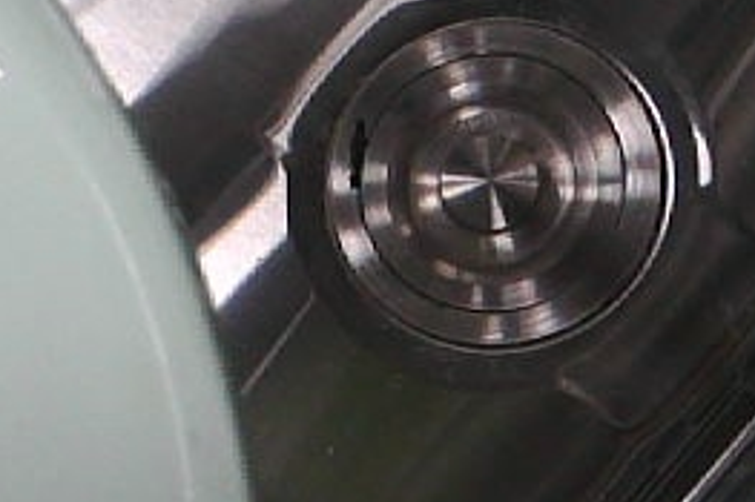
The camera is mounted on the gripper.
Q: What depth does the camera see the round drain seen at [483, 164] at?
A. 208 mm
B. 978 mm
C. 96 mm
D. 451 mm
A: D.
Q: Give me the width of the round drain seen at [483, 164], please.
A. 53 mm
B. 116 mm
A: B.
